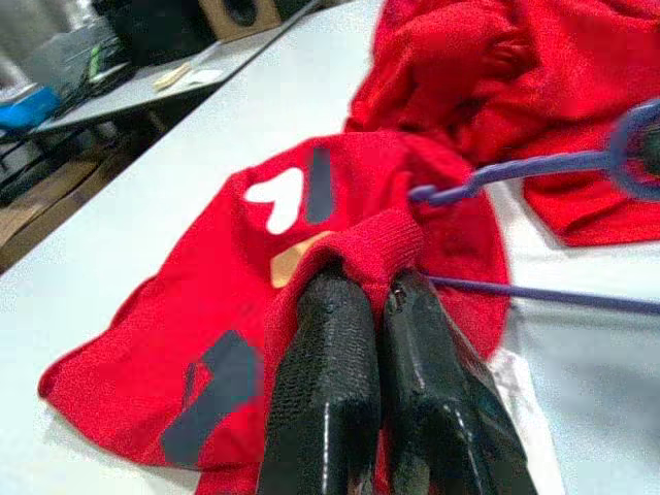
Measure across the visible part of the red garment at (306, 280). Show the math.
Actual size ≈ 27.5 cm
Opposite edges: (105, 448), (457, 155)
Apparent size = sqrt((457 - 105)^2 + (448 - 155)^2) = 458 px
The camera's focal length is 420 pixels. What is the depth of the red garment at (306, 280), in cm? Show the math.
Distance = focal length * actual size / apparent size = 420 * 27.5 / 458 = 25.2 cm
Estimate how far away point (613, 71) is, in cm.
26.1
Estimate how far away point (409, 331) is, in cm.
6.6
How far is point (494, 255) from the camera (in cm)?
23.8
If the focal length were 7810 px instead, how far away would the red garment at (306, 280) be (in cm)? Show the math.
Distance = focal length * actual size / apparent size = 7810 * 27.5 / 458 = 468.9 cm
